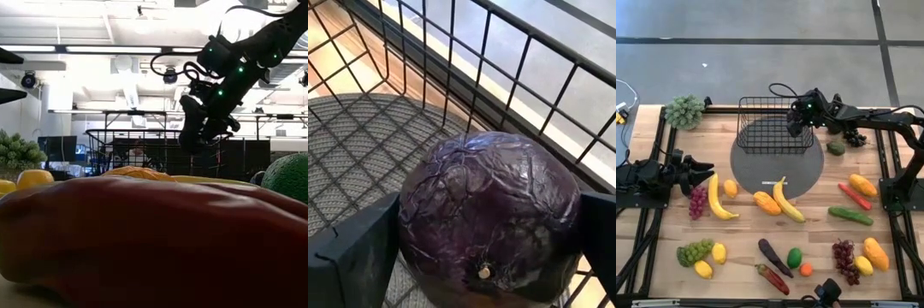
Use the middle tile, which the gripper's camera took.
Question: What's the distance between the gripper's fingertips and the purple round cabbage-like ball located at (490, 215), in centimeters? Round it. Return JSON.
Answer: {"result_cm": 3}

